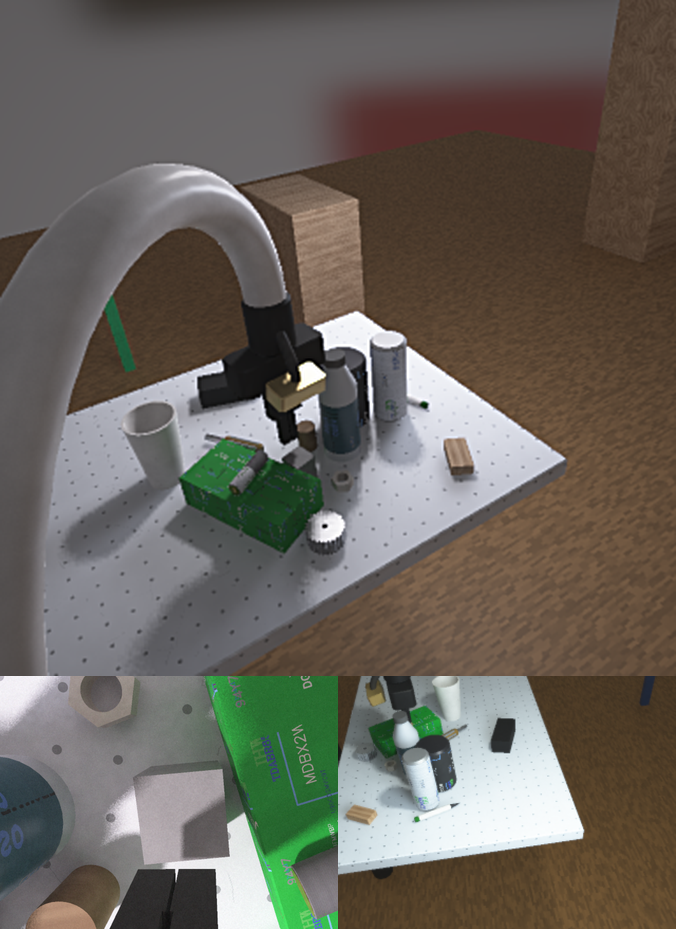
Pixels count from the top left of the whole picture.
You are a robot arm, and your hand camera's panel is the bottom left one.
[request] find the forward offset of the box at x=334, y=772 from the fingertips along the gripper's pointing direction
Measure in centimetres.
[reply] 1.4 cm
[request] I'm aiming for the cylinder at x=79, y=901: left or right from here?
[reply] Left
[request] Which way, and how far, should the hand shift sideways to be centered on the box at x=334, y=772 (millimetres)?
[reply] Right 52 mm
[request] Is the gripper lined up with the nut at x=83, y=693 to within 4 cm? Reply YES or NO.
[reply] NO
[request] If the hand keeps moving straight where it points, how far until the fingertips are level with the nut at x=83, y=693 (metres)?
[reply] 0.052 m
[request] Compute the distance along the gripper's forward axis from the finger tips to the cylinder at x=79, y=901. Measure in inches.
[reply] 1.0 in
